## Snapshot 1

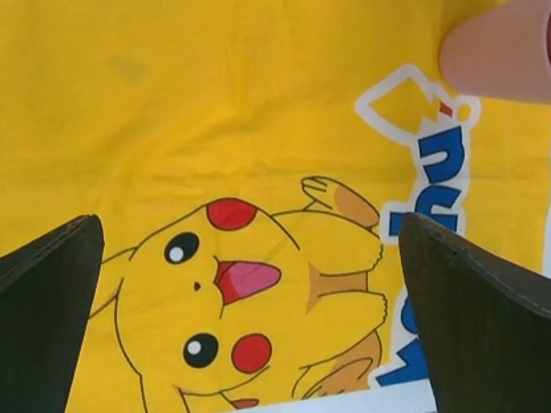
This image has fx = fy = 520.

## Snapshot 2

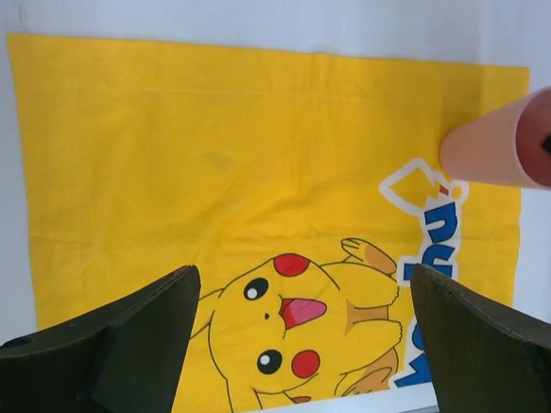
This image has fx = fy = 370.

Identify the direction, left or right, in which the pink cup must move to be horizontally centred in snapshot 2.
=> left
